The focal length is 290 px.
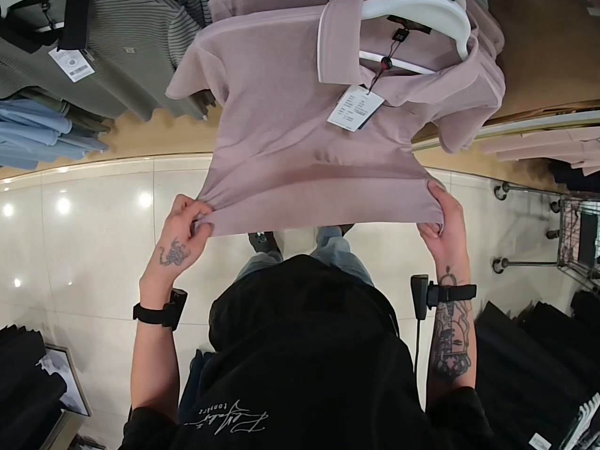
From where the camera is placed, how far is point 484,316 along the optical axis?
176.2cm

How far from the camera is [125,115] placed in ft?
3.71

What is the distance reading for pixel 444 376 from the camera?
0.37 meters

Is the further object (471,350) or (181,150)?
(181,150)

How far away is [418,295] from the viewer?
1.383 ft

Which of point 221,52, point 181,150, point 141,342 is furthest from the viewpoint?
point 181,150

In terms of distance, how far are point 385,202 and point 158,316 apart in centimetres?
39.7

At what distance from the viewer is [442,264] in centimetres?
42.6

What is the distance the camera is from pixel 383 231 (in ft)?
4.73

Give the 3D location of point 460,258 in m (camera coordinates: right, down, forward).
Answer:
(0.257, 0.048, 0.408)

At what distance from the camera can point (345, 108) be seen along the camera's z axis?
396 mm

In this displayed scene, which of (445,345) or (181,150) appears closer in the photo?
(445,345)

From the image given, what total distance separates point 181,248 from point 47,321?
5.784 feet

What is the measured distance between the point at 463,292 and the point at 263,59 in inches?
17.22

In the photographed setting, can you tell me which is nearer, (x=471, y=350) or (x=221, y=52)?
(x=221, y=52)

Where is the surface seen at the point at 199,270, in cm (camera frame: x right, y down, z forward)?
(-47.4, 21.2, 129.4)

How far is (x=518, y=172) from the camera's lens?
4.885 feet

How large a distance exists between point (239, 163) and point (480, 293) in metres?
1.95

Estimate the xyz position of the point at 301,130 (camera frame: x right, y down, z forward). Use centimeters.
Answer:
(0.4, -18.9, 55.3)

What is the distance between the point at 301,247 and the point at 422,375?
41.05 inches

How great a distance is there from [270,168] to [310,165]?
87mm

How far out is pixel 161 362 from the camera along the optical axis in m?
0.34

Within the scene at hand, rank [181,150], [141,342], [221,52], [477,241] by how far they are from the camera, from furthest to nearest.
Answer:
[477,241]
[181,150]
[141,342]
[221,52]
